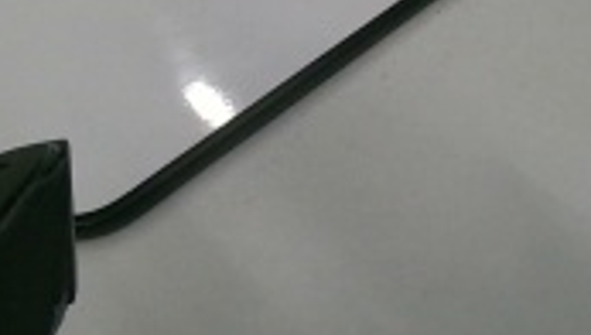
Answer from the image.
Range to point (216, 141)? That's 17 cm.
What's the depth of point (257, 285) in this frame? Roughly 15 cm from the viewpoint.
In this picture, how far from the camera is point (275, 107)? 17 cm from the camera.
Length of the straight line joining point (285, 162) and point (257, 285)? Around 3 cm, point to point.
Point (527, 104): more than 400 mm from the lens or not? no
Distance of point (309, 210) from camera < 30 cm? yes
